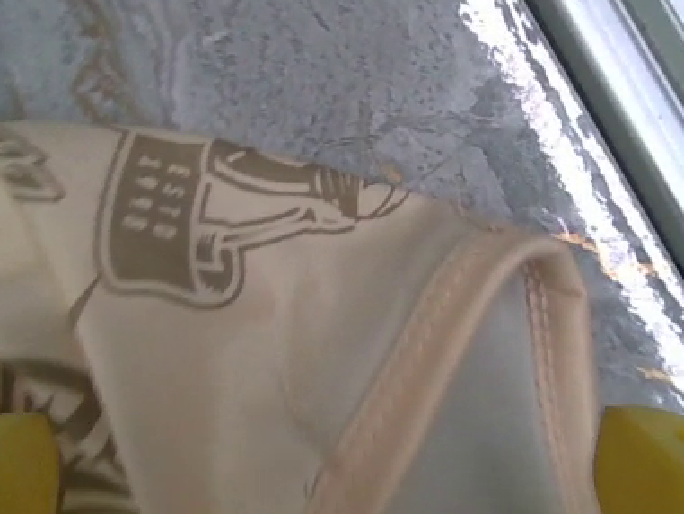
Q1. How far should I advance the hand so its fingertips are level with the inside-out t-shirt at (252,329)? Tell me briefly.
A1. About 0.041m, forward only.

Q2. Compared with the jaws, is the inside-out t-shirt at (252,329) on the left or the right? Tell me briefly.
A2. The inside-out t-shirt at (252,329)? left.

